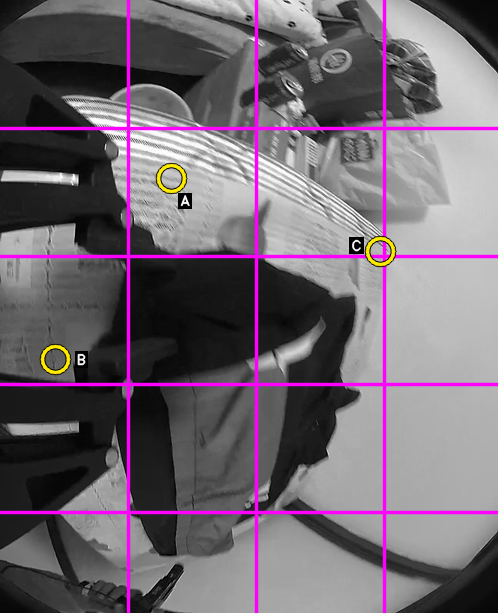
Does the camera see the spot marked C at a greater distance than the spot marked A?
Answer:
yes
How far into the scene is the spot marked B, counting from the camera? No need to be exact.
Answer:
14 cm
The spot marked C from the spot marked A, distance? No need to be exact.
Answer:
46 cm
